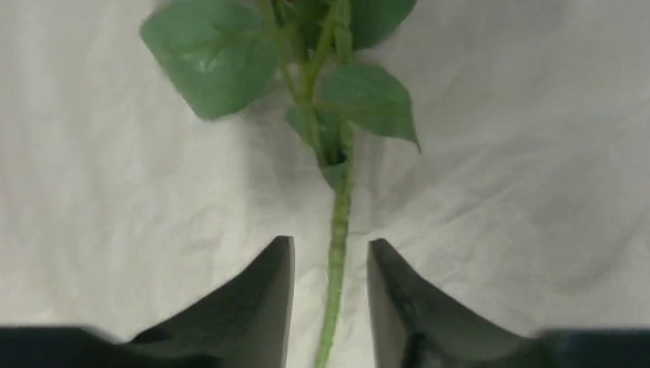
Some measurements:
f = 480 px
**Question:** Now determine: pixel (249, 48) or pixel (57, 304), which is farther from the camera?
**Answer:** Pixel (57, 304).

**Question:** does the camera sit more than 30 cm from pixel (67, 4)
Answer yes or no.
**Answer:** No.

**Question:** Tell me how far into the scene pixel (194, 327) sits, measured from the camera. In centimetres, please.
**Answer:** Roughly 8 cm.

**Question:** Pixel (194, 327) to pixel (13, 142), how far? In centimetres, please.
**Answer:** Roughly 15 cm.

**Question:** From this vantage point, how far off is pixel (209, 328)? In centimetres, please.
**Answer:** Roughly 8 cm.

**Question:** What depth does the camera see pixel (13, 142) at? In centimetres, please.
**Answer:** Roughly 18 cm.

